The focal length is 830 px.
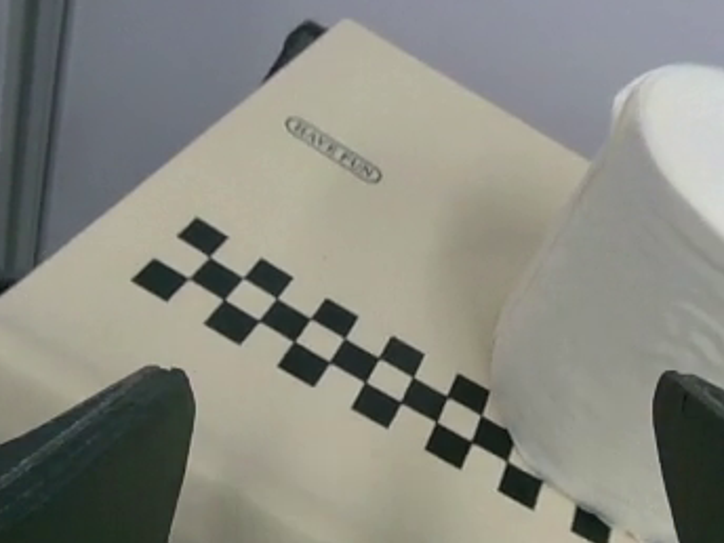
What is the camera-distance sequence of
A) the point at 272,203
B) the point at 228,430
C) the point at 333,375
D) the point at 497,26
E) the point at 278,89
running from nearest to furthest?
the point at 228,430
the point at 333,375
the point at 272,203
the point at 278,89
the point at 497,26

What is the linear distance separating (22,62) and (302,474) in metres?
0.450

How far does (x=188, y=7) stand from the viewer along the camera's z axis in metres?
0.543

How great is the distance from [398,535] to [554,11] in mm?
368

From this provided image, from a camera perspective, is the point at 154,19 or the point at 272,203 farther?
the point at 154,19

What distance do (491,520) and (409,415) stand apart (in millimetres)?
39

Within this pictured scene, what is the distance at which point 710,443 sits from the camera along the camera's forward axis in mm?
116

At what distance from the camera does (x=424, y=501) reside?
0.733 feet

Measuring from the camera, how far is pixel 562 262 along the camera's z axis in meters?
0.229

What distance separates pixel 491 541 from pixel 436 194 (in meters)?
0.147

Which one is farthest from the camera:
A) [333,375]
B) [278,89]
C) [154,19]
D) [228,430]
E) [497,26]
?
[154,19]

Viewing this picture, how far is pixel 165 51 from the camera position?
0.567 metres

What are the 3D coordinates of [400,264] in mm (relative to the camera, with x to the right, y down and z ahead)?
(14, -2, 291)

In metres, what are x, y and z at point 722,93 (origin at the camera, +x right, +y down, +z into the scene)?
(0.103, -0.051, 0.229)

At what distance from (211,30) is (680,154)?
1.351 ft

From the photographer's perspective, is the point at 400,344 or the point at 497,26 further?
the point at 497,26

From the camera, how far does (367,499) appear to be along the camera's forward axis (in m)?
0.218

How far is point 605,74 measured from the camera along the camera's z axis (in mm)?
503

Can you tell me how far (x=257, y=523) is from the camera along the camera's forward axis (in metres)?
0.207

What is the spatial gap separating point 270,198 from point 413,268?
0.055 metres

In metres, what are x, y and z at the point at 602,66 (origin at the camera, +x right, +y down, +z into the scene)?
(0.148, -0.126, 0.499)

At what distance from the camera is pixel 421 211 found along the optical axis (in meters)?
0.314

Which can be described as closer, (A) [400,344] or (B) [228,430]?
(B) [228,430]
